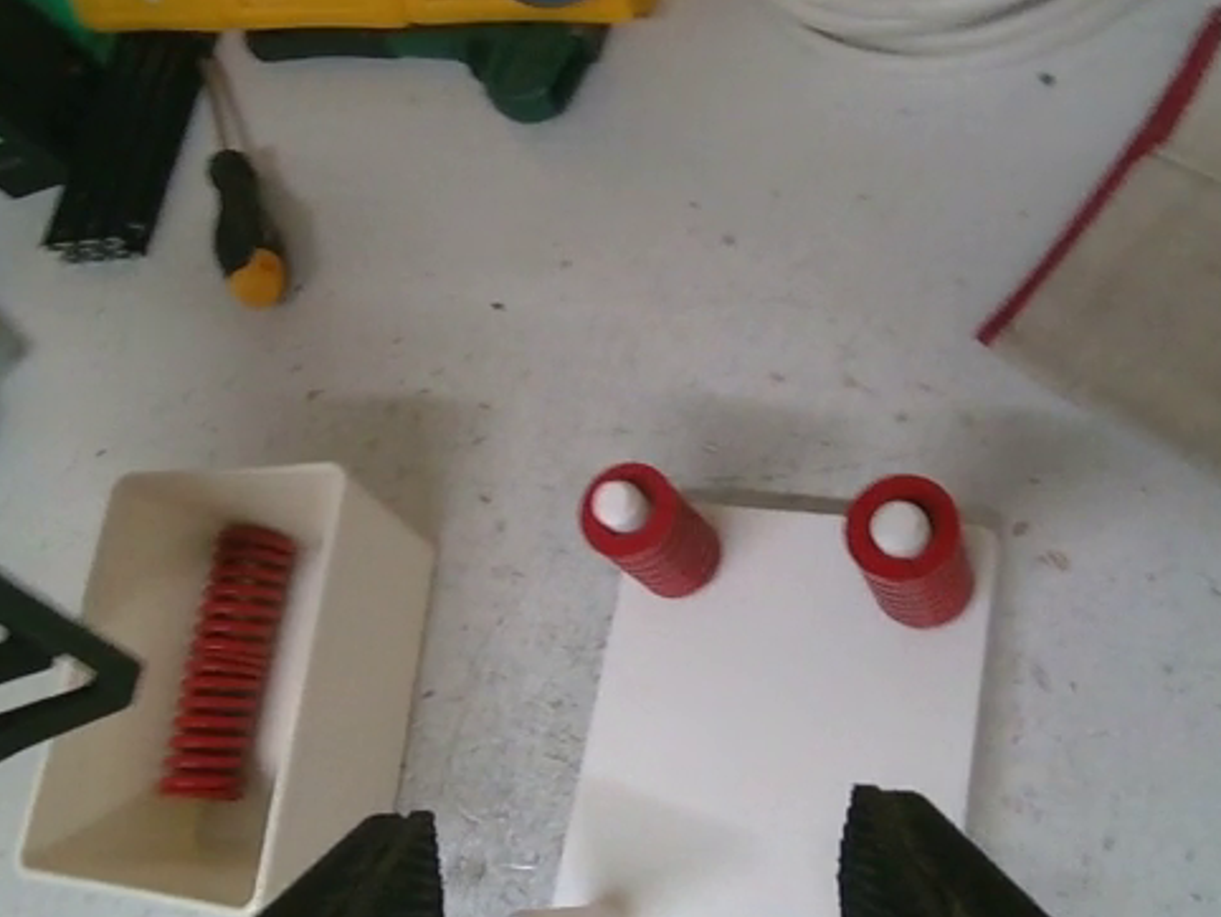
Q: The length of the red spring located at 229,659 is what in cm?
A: 10.5cm
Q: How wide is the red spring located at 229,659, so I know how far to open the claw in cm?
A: 3.1cm
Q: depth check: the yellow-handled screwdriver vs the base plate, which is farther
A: The yellow-handled screwdriver
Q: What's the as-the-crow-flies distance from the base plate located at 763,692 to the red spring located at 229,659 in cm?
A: 21.1cm
